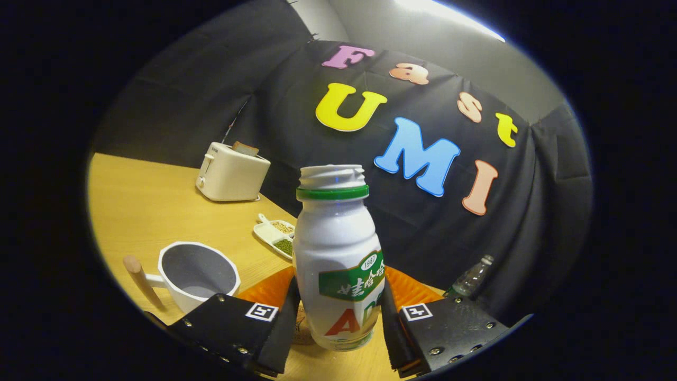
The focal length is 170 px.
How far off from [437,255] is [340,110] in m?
0.765

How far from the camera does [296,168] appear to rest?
0.676m

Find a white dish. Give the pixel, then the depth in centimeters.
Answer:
[275, 235], 37.0 centimeters

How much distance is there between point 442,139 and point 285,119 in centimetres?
66.7

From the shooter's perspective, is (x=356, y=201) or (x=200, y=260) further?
(x=200, y=260)

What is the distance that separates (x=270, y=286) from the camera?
9.5cm

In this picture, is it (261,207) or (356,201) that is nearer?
(356,201)

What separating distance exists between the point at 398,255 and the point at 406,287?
0.564m

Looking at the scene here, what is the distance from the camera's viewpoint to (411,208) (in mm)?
586

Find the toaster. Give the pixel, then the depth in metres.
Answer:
(231,173), 0.392 metres

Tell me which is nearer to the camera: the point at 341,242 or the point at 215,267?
the point at 341,242

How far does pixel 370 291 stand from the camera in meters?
0.084

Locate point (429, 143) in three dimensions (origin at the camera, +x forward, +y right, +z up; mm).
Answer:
(558, 326, 230)

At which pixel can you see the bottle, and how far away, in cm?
(338, 259), 7.6 cm

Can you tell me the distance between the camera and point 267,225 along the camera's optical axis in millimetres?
396

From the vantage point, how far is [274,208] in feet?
1.846

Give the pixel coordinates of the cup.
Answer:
(197, 275)

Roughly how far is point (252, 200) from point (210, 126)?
1.508ft

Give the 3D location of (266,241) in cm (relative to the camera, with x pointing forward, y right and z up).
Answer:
(33.4, -15.8, -10.7)

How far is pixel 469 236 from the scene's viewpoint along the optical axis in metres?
0.534

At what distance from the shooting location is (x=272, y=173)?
70.2cm
